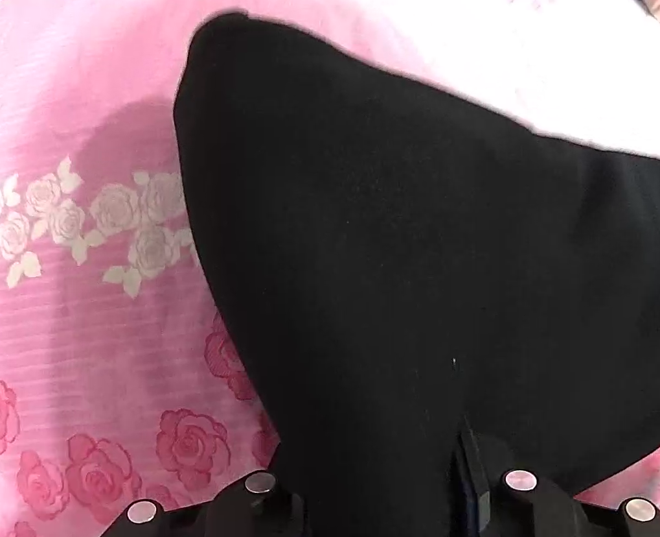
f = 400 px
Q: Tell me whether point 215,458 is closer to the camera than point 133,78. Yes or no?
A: yes
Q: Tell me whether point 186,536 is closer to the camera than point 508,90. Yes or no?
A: yes
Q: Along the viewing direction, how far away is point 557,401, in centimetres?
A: 13.0 cm
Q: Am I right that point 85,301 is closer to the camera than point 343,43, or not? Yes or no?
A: yes
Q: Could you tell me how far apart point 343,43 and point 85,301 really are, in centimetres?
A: 21.4 cm
